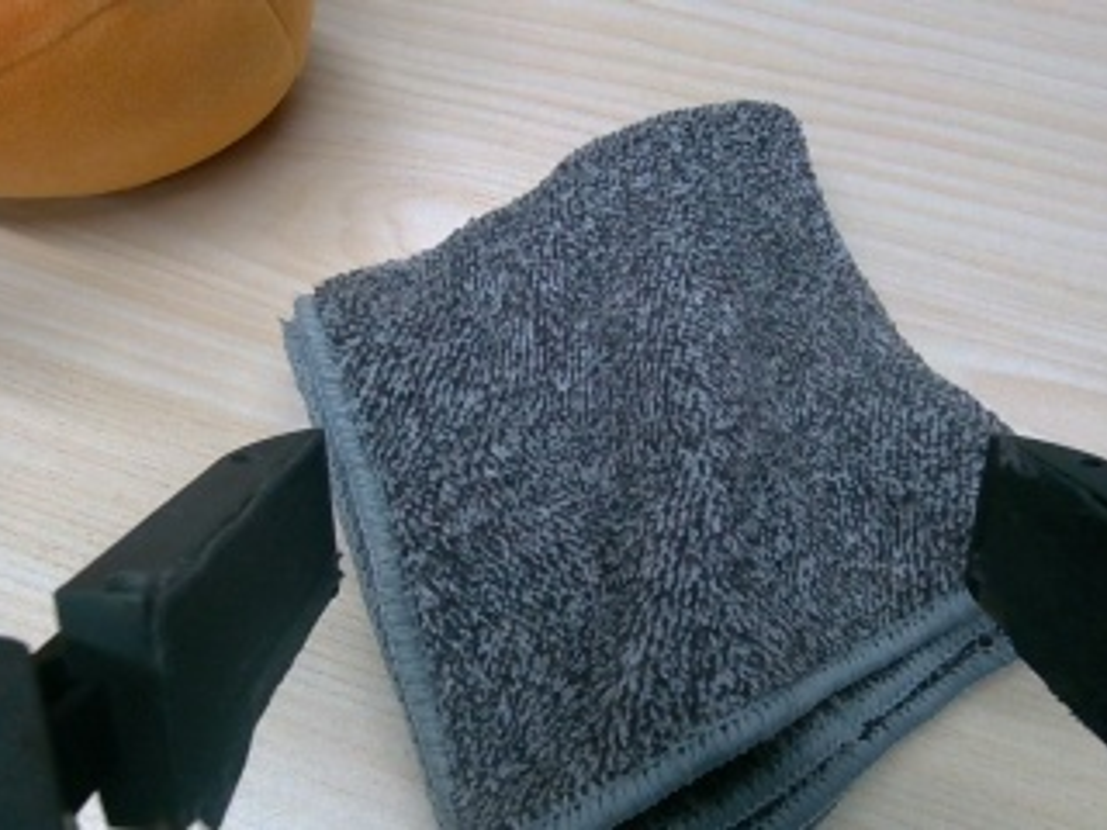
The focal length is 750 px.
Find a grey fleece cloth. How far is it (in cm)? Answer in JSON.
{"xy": [659, 447], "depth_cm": 14.5}
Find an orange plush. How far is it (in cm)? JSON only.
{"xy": [22, 95], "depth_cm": 15.6}
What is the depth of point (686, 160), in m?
0.177
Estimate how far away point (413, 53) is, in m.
0.234
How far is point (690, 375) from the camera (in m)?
0.150
